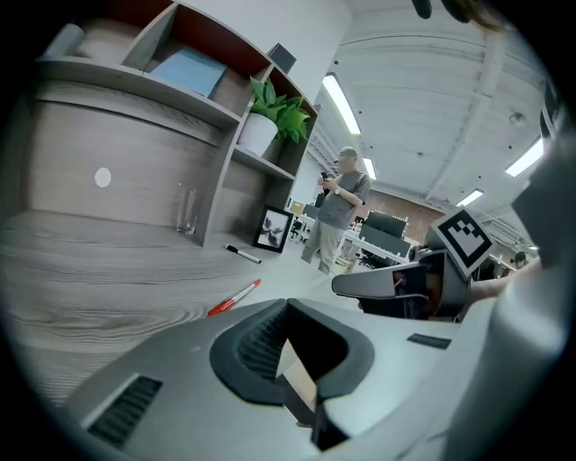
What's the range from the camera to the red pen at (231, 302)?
Its depth is about 19.1 cm.
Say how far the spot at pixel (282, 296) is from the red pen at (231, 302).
~10.8 cm
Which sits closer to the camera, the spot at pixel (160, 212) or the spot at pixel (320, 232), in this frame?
The spot at pixel (160, 212) is closer.
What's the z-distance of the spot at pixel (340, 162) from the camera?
Estimated at 128.6 cm.
